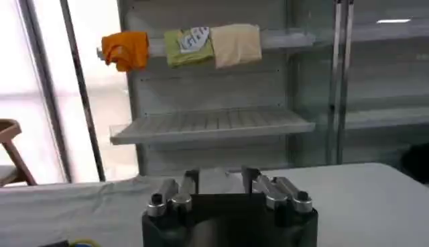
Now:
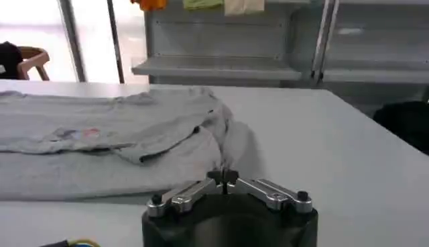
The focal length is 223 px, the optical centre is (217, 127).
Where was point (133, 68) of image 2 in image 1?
[112, 138]
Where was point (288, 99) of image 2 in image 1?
[339, 194]
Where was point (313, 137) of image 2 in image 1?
out of view
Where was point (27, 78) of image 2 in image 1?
out of view
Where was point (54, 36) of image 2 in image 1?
[31, 105]
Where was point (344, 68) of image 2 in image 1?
[360, 109]
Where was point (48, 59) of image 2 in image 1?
[19, 132]
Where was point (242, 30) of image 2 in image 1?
[236, 79]
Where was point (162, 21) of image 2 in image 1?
[147, 79]
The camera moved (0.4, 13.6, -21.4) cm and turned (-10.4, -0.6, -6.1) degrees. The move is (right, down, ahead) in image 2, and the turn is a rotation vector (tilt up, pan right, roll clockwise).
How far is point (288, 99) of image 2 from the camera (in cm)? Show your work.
In image 1: (339, 194)
Lens distortion: small
Without the rotation = (339, 194) rotated by (10.4, 0.6, 6.1) degrees = (331, 164)
Parallax in y = 164 - 99 = 65 px
Pixels from centre = 164 - 127 = 37 px
Depth = (focal length × move down - pixels from centre × move ahead) / parallax = (223 × 13.6 - 37 × (-21.4)) / 65 = (3032.8 - (-791.8)) / 65 = 3824.6 / 65 = 58.8 cm
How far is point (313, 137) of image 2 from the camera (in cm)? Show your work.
In image 1: out of view, so can't triangulate
Depth by eye ≈ 38.7 cm
